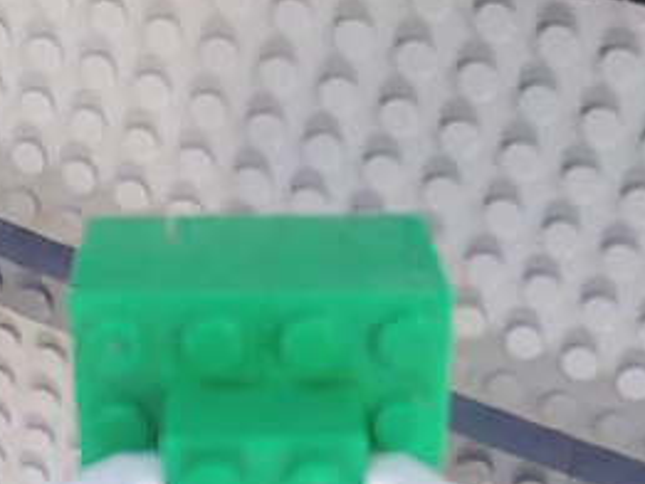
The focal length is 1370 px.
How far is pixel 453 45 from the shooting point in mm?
164

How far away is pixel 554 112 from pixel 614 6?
0.051 feet

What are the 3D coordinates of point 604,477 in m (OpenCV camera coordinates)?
(0.038, 0.031, 0.174)

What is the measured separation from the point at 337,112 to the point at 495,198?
0.075 ft

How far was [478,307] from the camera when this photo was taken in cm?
17.7

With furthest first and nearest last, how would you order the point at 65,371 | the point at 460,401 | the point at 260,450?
the point at 65,371, the point at 460,401, the point at 260,450

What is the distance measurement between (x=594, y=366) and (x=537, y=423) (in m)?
0.013

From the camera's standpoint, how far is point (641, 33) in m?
0.156

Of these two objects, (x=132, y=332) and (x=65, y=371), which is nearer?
(x=132, y=332)

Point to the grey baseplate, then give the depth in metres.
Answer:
(112, 87), 0.181 metres

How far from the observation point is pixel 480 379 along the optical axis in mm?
182

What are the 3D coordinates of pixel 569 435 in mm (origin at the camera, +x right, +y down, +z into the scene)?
(34, 26, 181)

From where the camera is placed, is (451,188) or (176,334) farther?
(451,188)

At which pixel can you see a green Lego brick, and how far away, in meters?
[260, 346], 0.117 meters

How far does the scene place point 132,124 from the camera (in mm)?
183

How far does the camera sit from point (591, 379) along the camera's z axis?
0.578 ft

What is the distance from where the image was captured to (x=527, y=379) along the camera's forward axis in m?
0.180

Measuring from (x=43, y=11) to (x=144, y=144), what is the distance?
0.075ft

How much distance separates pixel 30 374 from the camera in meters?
0.208
